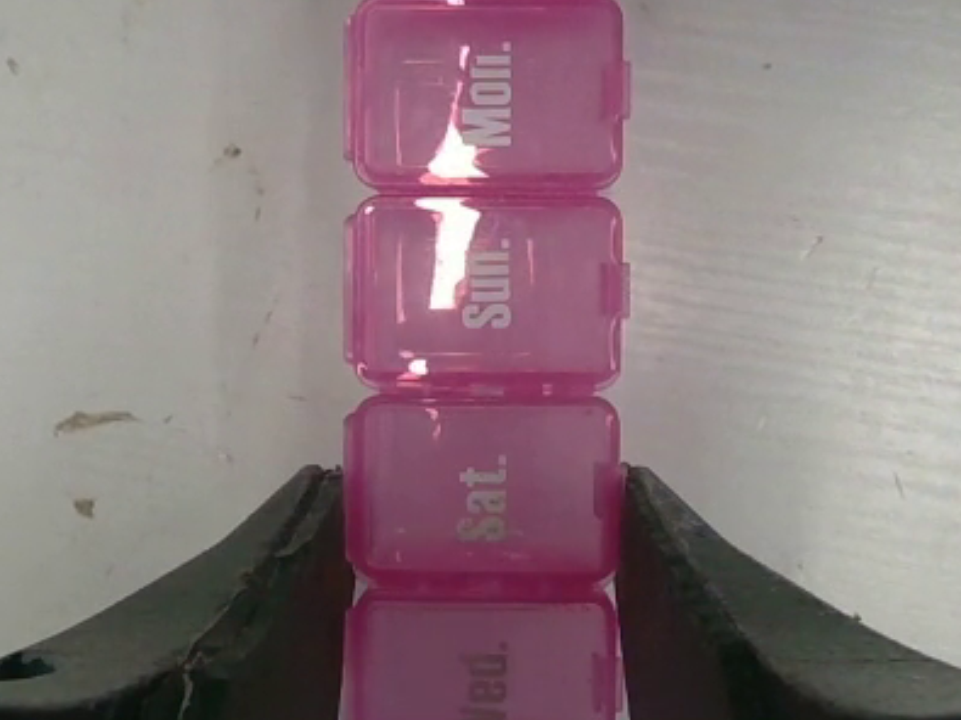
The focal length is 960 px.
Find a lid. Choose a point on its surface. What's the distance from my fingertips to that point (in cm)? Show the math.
Where the fingertips would meet: at (485, 492), depth ≈ 14.9 cm
Lid: at (487, 93), depth ≈ 13.6 cm
Ahead = object depth - fingertip depth = 13.6 - 14.9 = -1.3 cm
Right of the fingertips ≈ 0.0 cm
Down from the fingertips ≈ -5.8 cm
Total distance = √(ahead² + right² + down²) = √((-1.3)² + 0.0² + (-5.8)²) = 5.9 cm
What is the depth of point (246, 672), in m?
0.084
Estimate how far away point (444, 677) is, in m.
0.136
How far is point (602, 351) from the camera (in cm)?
13.7
